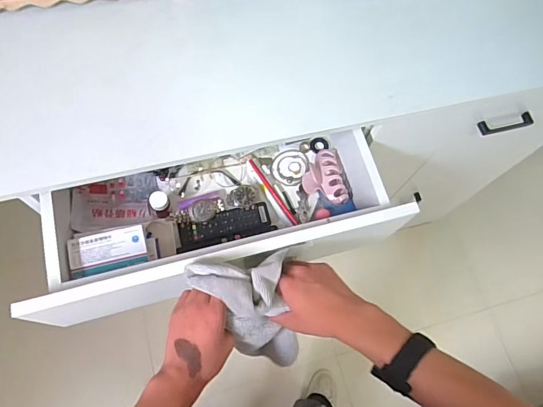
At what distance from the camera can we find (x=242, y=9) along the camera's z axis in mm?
703

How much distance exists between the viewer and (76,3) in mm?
646

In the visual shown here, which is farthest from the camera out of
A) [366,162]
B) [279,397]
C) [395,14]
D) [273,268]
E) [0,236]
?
[0,236]

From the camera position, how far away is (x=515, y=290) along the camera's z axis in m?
1.545

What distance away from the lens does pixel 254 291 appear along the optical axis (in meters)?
0.505

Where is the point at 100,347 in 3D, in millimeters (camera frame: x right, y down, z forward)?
(-575, 485, 1424)

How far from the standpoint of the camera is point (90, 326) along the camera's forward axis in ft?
4.761

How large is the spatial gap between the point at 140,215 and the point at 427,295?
1215mm

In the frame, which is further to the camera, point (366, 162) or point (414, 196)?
point (414, 196)

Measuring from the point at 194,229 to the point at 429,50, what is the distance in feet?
1.685

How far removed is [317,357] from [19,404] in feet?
3.268

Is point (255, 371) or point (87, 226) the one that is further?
point (255, 371)

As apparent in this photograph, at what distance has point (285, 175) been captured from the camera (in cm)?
76.8

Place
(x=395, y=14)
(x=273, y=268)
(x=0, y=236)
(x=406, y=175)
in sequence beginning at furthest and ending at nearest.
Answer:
(x=0, y=236), (x=406, y=175), (x=395, y=14), (x=273, y=268)

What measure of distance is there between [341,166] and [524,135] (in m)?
0.602

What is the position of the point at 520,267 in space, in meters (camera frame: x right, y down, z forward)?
(0.954, 0.244, 1.586)

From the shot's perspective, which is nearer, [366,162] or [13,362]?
[366,162]

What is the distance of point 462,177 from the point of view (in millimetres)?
1303

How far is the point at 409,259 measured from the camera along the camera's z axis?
5.166 feet

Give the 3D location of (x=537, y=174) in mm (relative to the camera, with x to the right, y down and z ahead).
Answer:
(1137, -125, 1766)

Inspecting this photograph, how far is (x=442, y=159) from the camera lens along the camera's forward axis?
1299 mm

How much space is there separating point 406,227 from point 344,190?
915 millimetres

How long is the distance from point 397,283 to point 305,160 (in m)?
0.995
